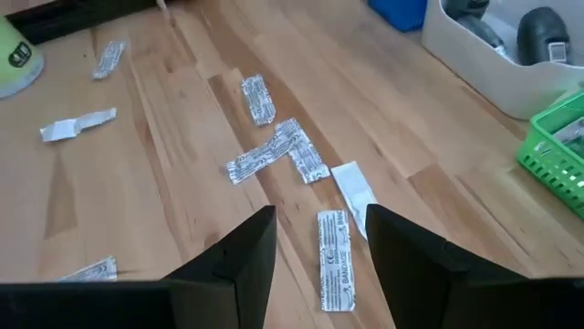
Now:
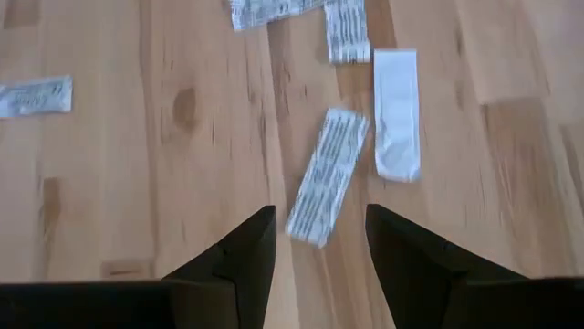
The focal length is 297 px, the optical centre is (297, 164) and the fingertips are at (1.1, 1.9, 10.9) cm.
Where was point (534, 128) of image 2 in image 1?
[443, 181]
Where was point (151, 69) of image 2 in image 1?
[179, 229]
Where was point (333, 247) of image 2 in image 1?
[362, 307]
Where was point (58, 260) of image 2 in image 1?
out of view
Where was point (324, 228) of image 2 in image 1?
[349, 296]
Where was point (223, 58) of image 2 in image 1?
[232, 204]
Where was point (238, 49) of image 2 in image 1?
[241, 195]
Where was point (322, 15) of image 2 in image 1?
[289, 157]
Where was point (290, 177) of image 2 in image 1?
[309, 267]
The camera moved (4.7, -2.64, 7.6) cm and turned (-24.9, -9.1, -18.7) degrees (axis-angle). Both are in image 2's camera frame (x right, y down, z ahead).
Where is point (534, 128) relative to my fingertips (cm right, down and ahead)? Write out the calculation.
Match in image 1: (443, 181)
Lens distortion: small, but the point shifts too little to triangulate reliably
Depth ~ 18.5 cm
Right of the camera ~ 15.0 cm
Down from the camera ~ -2.2 cm
Offset = (right, down, depth) - fingertips = (15.0, -2.2, 18.5) - (1.1, 1.9, 10.9) = (13.9, -4.1, 7.6) cm
Would closing now pinch that exact spot? no
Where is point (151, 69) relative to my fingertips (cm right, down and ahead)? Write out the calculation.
Match in image 1: (179, 229)
Lens distortion: small
With the camera's turn undone = (179, 229) rotated by (24.9, 9.1, 18.7) degrees = (235, 67)
Disparity in x = 235 - 151 = 84 px
Pixels from centre = 235 - 297 = -62 px
Depth = (focal length * move right - pixels from centre * move ahead) / disparity = (297 * 4.7 - (-62) * 7.6) / 84 = (1395.9 - (-471.2)) / 84 = 1867.1 / 84 = 22.2 cm
Right of the camera = (x - centre x) * depth / focal length = (151 - 297) * 22.2 / 297 = -10.9 cm
Down from the camera = (y - centre y) * depth / focal length = (69 - 164) * 22.2 / 297 = -7.1 cm
Offset = (right, down, depth) - fingertips = (-10.9, -7.1, 22.2) - (1.1, 1.9, 10.9) = (-12.0, -9.0, 11.3) cm
Would closing now pinch that exact spot? no
